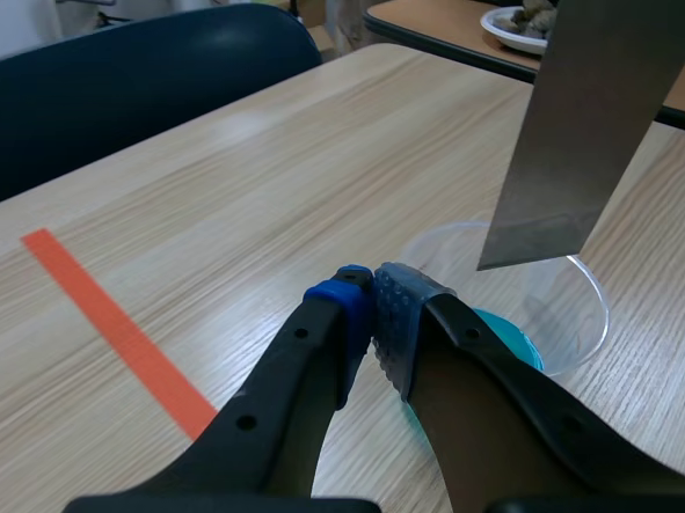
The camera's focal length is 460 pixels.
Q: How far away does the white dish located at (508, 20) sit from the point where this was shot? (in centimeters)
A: 68.3 centimeters
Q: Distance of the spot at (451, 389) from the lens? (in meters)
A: 0.083 meters
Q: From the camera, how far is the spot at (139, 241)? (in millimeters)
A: 351 millimeters
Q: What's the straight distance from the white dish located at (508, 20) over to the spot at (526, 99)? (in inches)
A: 9.2 inches
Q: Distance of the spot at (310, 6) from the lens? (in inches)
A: 73.6 inches
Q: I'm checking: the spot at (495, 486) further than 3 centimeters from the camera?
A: yes
